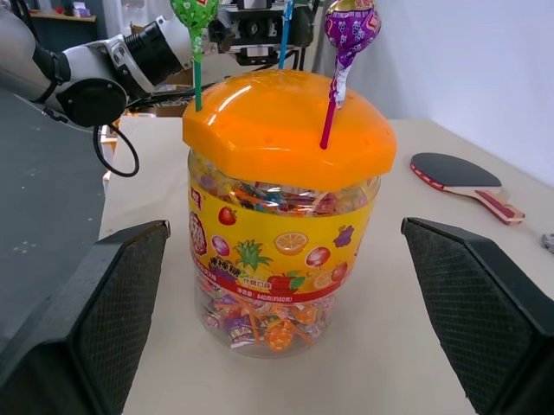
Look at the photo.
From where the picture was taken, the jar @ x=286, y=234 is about 19.4cm away.
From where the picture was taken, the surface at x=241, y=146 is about 17.0cm away.
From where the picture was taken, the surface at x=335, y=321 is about 29.7cm away.
